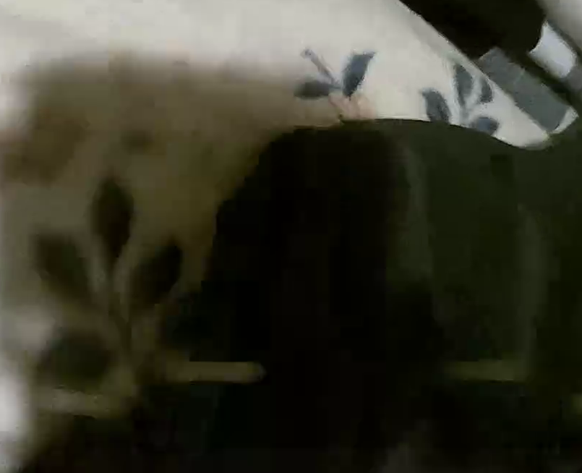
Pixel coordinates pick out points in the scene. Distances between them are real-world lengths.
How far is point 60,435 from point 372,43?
0.181 m

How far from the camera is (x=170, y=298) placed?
0.127 metres

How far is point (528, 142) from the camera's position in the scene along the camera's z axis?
20.4 centimetres

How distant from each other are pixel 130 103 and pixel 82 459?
0.353ft

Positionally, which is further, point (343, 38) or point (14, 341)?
point (343, 38)

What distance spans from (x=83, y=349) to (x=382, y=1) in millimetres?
176

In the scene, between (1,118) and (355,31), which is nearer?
(1,118)

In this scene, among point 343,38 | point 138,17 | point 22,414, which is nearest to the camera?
point 22,414

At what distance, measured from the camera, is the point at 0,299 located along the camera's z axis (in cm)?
10.6

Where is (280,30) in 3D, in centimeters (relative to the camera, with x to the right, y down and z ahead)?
(-0.5, -7.5, 14.7)

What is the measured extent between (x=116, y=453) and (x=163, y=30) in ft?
0.429

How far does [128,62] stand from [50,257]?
6.4cm

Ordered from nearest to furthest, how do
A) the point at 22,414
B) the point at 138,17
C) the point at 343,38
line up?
the point at 22,414
the point at 138,17
the point at 343,38

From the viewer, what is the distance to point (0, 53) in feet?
0.349

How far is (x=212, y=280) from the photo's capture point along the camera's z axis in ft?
0.435

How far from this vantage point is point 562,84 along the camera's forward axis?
0.615 ft

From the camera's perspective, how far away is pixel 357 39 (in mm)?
161

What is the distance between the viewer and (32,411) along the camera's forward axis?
10.6 cm

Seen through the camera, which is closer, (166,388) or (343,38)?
(166,388)

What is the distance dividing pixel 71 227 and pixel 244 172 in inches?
2.25

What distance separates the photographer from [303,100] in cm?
14.9

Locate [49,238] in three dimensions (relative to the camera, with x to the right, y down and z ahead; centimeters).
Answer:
(-7.0, 0.3, 11.3)

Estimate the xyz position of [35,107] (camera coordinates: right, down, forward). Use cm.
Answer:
(-7.8, -3.5, 11.2)
